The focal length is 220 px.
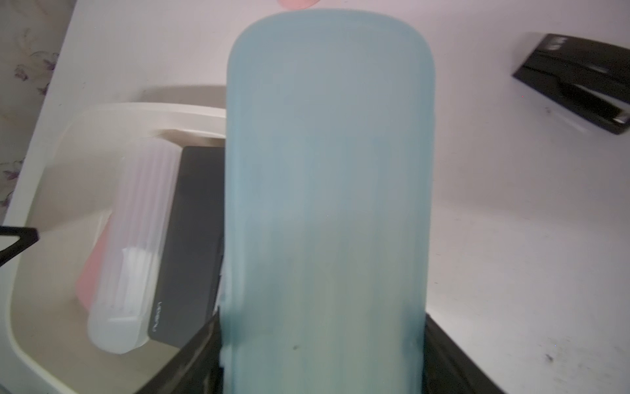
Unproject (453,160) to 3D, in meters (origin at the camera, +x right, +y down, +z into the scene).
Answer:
(0.144, -0.035, 0.232)

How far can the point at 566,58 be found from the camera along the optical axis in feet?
0.639

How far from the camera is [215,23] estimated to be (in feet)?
1.137

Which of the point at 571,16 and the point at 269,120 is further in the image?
the point at 571,16

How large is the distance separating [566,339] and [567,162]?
14.7cm

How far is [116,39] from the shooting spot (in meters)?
0.400

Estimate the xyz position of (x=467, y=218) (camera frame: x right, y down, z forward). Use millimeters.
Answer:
(151, 21, 220)

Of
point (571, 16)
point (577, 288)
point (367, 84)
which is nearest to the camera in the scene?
point (367, 84)

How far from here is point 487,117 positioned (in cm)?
23.1

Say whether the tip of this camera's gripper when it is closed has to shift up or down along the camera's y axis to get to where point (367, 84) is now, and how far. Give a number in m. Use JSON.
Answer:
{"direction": "up", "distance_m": 0.087}

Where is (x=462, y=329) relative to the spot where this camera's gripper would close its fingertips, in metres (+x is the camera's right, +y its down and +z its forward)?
(0.137, 0.067, 0.112)

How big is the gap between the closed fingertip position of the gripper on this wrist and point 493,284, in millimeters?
202

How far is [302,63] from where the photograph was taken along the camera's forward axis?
0.252 feet

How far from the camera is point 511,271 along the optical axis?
8.07 inches

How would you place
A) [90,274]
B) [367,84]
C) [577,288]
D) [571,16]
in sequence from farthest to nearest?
1. [90,274]
2. [571,16]
3. [577,288]
4. [367,84]

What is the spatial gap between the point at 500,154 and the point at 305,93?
0.782ft

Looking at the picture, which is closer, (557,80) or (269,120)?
(269,120)

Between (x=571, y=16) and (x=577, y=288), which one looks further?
(x=571, y=16)

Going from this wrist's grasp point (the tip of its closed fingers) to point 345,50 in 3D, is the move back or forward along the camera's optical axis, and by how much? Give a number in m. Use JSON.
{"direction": "back", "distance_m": 0.019}

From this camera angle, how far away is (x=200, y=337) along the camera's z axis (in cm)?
7.8

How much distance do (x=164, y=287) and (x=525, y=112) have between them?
40.9cm

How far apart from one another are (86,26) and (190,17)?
254mm

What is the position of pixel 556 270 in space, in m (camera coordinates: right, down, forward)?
(0.215, 0.062, 0.197)

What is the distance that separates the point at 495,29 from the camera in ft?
0.799

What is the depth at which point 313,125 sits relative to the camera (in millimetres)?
78

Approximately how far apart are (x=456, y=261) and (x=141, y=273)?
1.071ft

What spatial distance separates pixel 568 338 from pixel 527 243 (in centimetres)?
7.6
